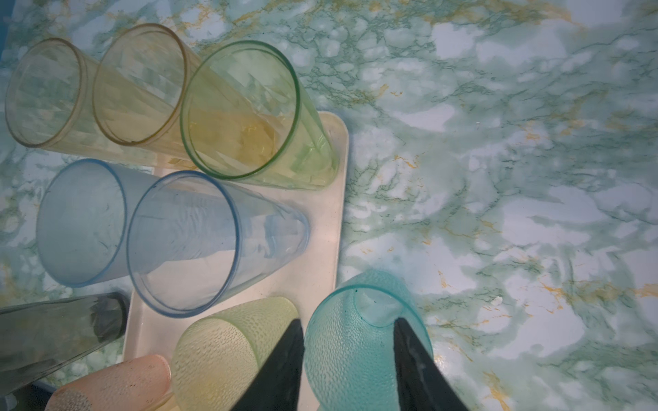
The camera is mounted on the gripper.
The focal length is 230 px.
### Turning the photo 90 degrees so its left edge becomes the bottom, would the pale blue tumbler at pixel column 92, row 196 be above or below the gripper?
below

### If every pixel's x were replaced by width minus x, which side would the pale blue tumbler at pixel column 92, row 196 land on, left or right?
right

